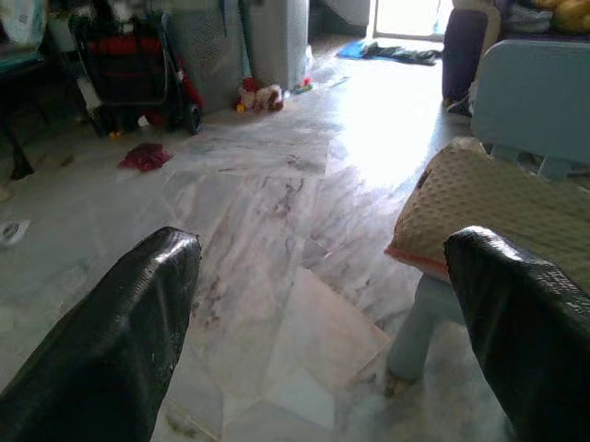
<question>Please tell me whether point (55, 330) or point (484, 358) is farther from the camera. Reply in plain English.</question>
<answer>It would be point (484, 358).</answer>
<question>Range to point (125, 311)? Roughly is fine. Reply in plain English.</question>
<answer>Approximately 64 mm.</answer>
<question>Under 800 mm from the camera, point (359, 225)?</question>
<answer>no</answer>
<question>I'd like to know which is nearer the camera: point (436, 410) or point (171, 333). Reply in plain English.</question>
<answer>Point (171, 333) is closer to the camera.</answer>
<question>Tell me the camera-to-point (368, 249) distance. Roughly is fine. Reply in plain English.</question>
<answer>Maybe 1181 mm.</answer>
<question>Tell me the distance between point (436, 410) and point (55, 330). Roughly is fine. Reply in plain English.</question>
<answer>Estimated: 930 mm.</answer>
